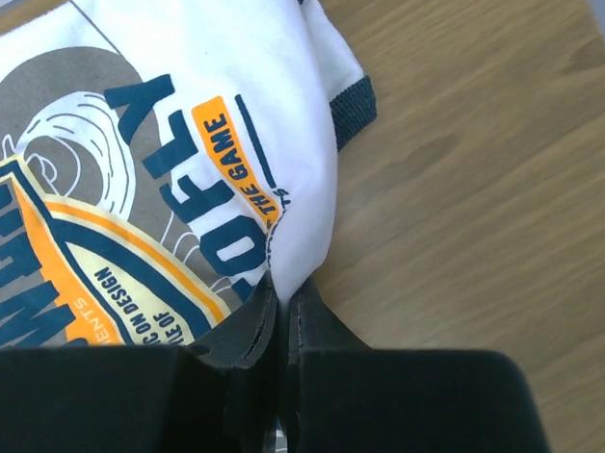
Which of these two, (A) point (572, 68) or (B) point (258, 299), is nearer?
(B) point (258, 299)

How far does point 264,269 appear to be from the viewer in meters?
0.146

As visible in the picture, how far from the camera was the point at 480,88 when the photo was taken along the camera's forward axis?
15.7 cm

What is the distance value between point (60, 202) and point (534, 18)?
203 mm

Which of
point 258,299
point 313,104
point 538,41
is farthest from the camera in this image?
point 538,41

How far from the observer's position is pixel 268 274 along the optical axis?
0.137 metres

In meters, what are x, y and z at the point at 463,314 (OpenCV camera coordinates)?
(0.069, 0.038, 0.162)

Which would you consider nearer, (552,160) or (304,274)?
(304,274)

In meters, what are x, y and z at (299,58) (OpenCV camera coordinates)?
(-0.001, -0.058, 0.130)

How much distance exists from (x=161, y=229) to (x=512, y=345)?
0.505 ft

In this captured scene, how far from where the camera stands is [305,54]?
0.131m

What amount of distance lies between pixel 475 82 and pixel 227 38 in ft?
0.332

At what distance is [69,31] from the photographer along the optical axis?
0.461 ft

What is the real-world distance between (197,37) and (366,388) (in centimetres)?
14.1

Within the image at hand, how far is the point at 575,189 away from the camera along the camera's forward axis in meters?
0.160

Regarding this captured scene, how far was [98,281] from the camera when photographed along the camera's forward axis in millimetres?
142

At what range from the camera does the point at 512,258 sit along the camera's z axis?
161mm

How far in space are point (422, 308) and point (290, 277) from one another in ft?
0.221

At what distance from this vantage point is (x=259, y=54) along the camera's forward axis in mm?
132

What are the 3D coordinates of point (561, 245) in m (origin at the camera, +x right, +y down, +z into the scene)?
(0.110, 0.008, 0.161)

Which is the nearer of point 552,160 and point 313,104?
point 313,104

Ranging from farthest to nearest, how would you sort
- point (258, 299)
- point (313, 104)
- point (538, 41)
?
point (538, 41) → point (313, 104) → point (258, 299)
